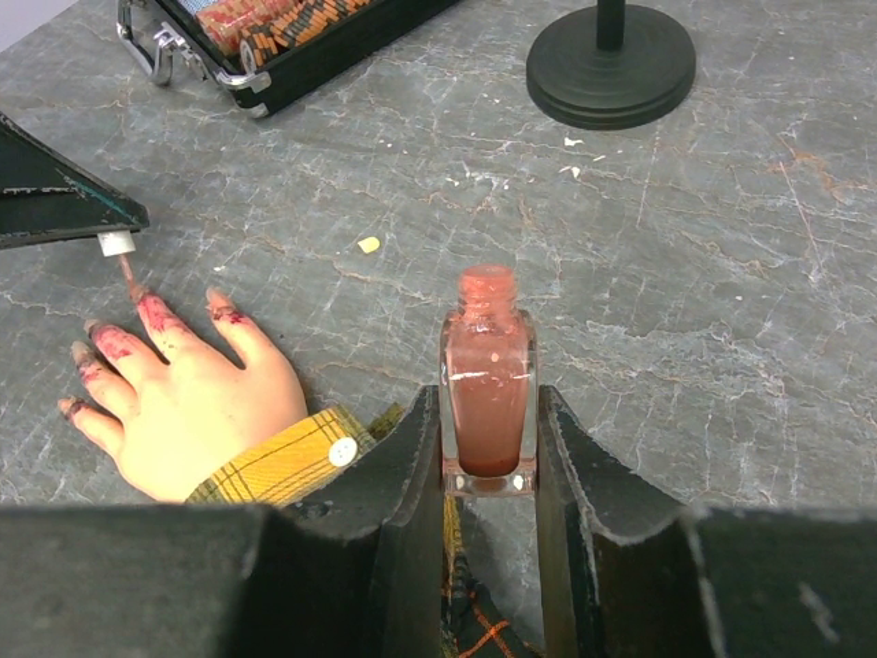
Q1. How wide do my fingers need to spread to hold the polish bottle?
A1. 1.9 centimeters

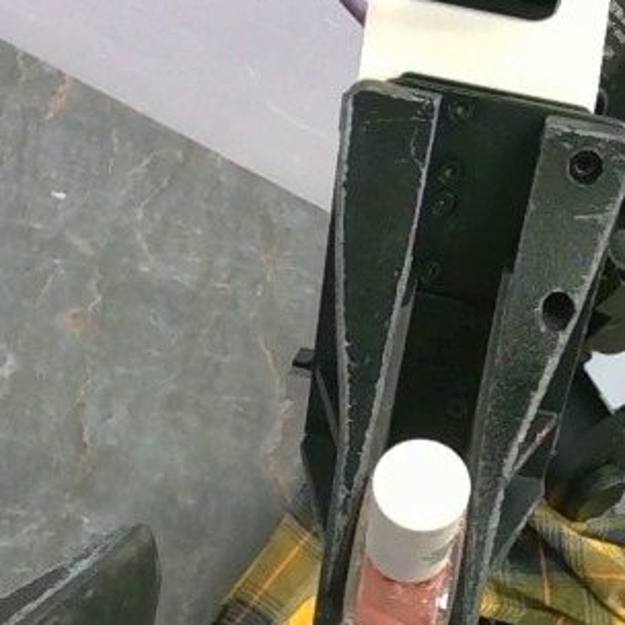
Q2. How wide do my fingers need to spread to hold the white cap?
A: 6.2 centimeters B: 1.5 centimeters C: 3.1 centimeters D: 12.4 centimeters
A2. B

